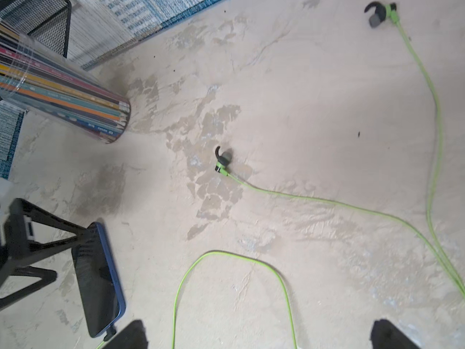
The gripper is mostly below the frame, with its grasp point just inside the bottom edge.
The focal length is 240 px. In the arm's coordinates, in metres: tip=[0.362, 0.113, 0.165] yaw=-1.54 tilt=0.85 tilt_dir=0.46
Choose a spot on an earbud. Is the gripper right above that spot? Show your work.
Earbud: pixel (377, 17)
Where the gripper would land: (330, 304)
Error right in the image ≈ 0.072 m
Error up in the image ≈ 0.270 m
Image right, in the arm's axes = (cos(yaw), sin(yaw)) = (cos(-1.54), sin(-1.54)) = (0.031, -1.000)
Image up, in the arm's axes = (-sin(yaw), cos(yaw)) = (1.000, 0.031)
Move = error right * image right + error up * image up = 0.072 * (0.031, -1.000) + 0.270 * (1.000, 0.031) = (0.272, -0.064) m
Target = tip + move = (0.362, 0.113) + (0.272, -0.064) = (0.634, 0.049) m
Distance to move = sqrt(0.272^2 + (-0.064)^2) = 0.279 m
Lined up (within 0.02 m)? 0.279 >= 0.02, so no
